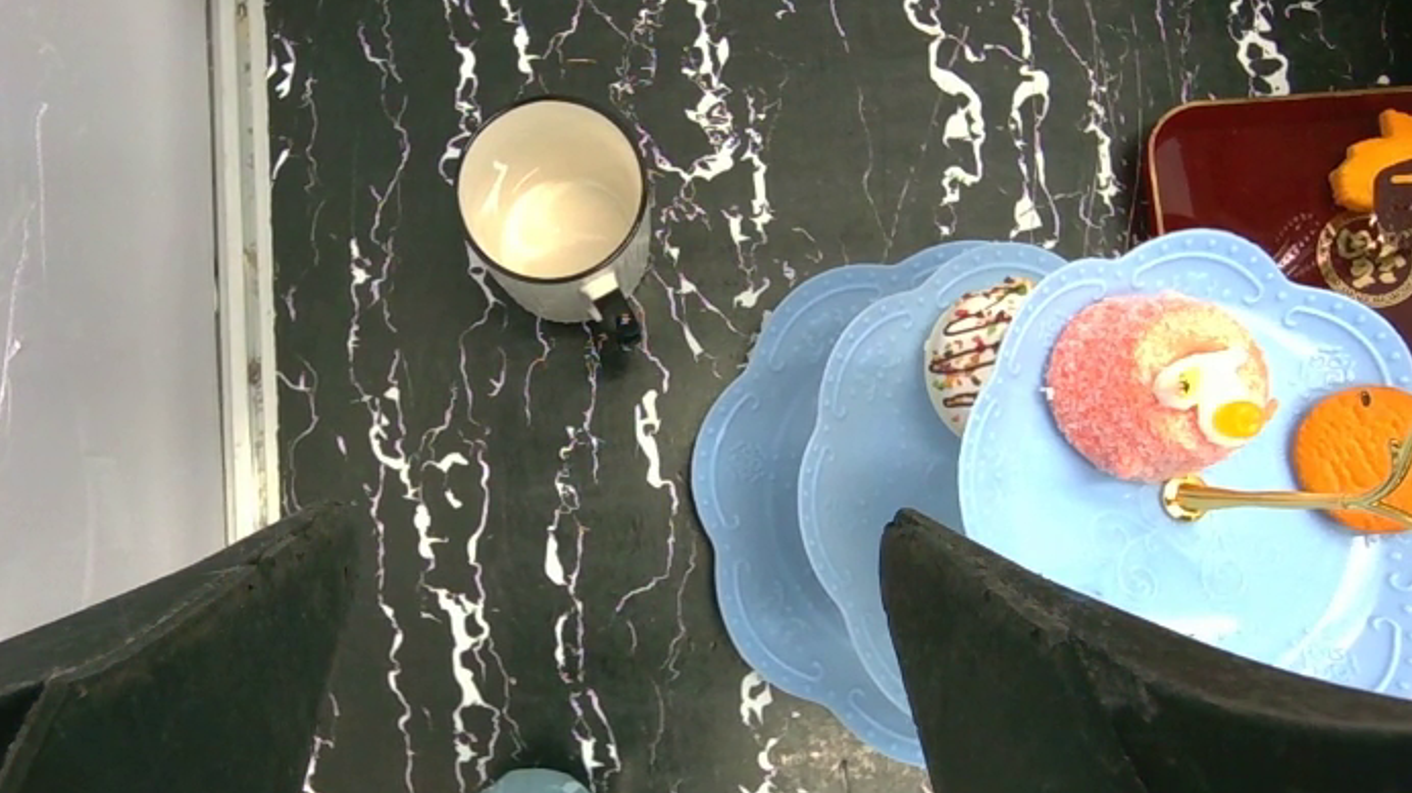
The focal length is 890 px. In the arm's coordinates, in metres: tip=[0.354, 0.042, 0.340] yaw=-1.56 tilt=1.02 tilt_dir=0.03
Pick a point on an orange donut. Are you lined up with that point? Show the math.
Orange donut: pixel (1376, 455)
Going straight down, the gripper lands at: (642, 530)
Offset right in the image ≈ 0.219 m
Offset up in the image ≈ 0.021 m
Image right, in the arm's axes = (cos(yaw), sin(yaw)) = (cos(-1.56), sin(-1.56)) = (0.011, -1.000)
Image up, in the arm's axes = (-sin(yaw), cos(yaw)) = (1.000, 0.011)
Move = offset right * image right + offset up * image up = 0.219 * (0.011, -1.000) + 0.021 * (1.000, 0.011) = (0.023, -0.219) m
New position = tip + move = (0.354, 0.042) + (0.023, -0.219) = (0.377, -0.177) m
Distance to move = sqrt(0.023^2 + (-0.219)^2) = 0.220 m
Lined up (within 0.02 m)? 0.220 >= 0.02, so no
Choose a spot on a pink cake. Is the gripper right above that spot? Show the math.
Pink cake: pixel (1157, 384)
Going straight down, the gripper lands at: (642, 530)
Offset right in the image ≈ 0.142 m
Offset up in the image ≈ 0.037 m
Image right, in the arm's axes = (cos(yaw), sin(yaw)) = (cos(-1.56), sin(-1.56)) = (0.011, -1.000)
Image up, in the arm's axes = (-sin(yaw), cos(yaw)) = (1.000, 0.011)
Move = offset right * image right + offset up * image up = 0.142 * (0.011, -1.000) + 0.037 * (1.000, 0.011) = (0.039, -0.142) m
New position = tip + move = (0.354, 0.042) + (0.039, -0.142) = (0.393, -0.100) m
Distance to move = sqrt(0.039^2 + (-0.142)^2) = 0.147 m
Lined up (within 0.02 m)? 0.147 >= 0.02, so no
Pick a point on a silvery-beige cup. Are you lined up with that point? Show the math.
Silvery-beige cup: pixel (551, 210)
Going straight down, the gripper lands at: (642, 530)
Offset right in the image ≈ -0.043 m
Offset up in the image ≈ 0.154 m
Image right, in the arm's axes = (cos(yaw), sin(yaw)) = (cos(-1.56), sin(-1.56)) = (0.011, -1.000)
Image up, in the arm's axes = (-sin(yaw), cos(yaw)) = (1.000, 0.011)
Move = offset right * image right + offset up * image up = -0.043 * (0.011, -1.000) + 0.154 * (1.000, 0.011) = (0.154, 0.045) m
New position = tip + move = (0.354, 0.042) + (0.154, 0.045) = (0.508, 0.087) m
Distance to move = sqrt(0.154^2 + 0.045^2) = 0.160 m
Lined up (within 0.02 m)? 0.160 >= 0.02, so no
